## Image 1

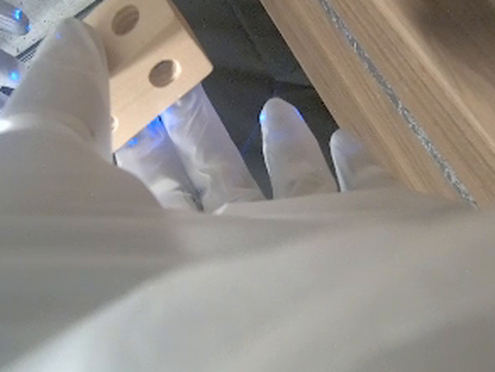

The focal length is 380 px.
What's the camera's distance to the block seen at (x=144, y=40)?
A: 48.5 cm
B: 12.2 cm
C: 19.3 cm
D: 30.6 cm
B
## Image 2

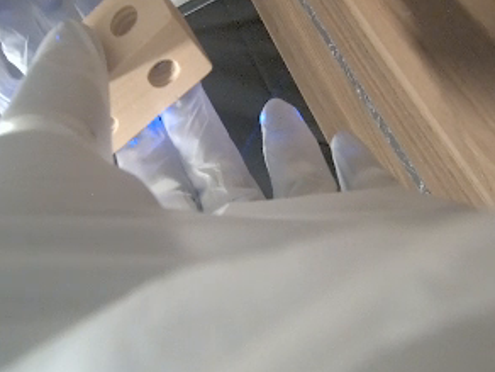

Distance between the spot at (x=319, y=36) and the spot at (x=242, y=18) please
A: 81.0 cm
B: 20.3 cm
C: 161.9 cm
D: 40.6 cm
D
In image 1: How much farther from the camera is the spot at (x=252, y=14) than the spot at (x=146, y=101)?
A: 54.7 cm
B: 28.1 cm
A
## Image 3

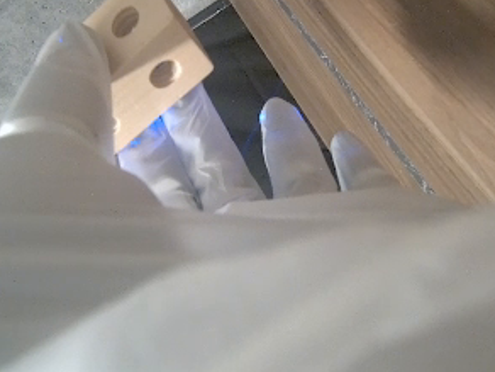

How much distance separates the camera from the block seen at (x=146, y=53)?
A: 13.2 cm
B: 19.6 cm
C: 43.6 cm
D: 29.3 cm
A
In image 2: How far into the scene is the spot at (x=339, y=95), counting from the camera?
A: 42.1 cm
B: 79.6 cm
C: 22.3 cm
A
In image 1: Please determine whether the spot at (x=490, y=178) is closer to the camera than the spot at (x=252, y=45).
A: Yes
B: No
A
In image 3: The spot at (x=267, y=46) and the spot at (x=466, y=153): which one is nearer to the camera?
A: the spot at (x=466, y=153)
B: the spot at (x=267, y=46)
A
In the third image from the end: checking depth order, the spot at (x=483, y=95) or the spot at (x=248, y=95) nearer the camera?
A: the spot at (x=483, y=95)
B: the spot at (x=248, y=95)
A
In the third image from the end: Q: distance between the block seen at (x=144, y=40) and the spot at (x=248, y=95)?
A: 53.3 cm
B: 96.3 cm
A
